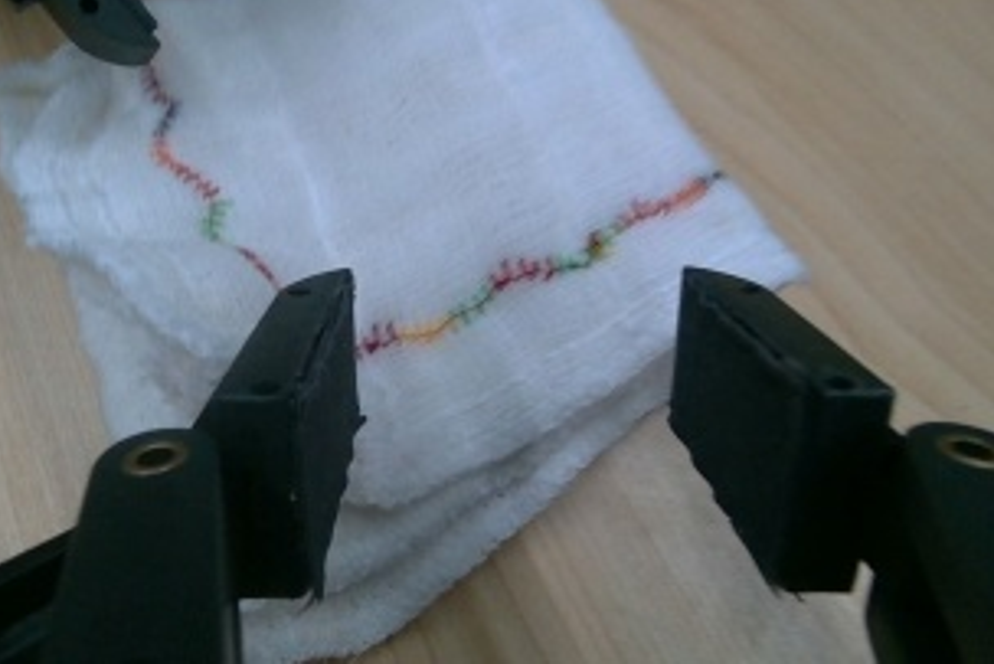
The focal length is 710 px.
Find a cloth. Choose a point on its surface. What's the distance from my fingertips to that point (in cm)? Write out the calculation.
Where the fingertips would meet: at (512, 312), depth: about 11.2 cm
Cloth: at (397, 119), depth: about 15.6 cm
Ahead = object depth - fingertip depth = 15.6 - 11.2 = 4.4 cm
Right of the fingertips: about -2.2 cm
Down from the fingertips: about -4.0 cm
Distance = sqrt(ahead^2 + right^2 + down^2) = sqrt(4.4^2 + (-2.2)^2 + (-4.0)^2) = 6.3 cm
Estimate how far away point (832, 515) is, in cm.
7.2
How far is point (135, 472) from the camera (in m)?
0.065
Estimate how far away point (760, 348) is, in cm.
7.8
